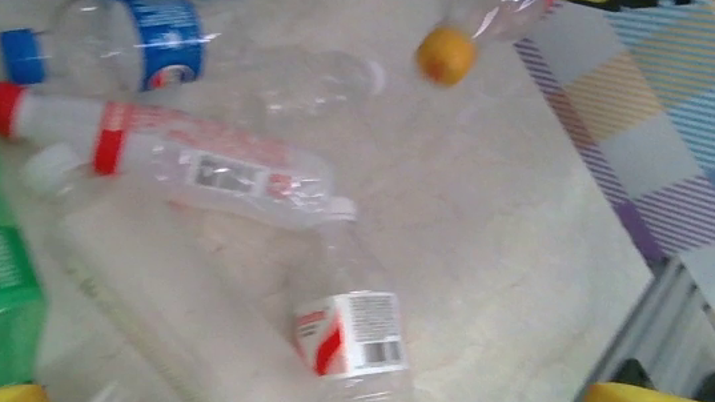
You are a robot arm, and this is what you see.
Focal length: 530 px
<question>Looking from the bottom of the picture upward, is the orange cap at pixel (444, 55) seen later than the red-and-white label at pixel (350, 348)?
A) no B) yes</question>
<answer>B)</answer>
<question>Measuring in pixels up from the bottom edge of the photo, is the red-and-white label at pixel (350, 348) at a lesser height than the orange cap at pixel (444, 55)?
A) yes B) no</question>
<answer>A)</answer>
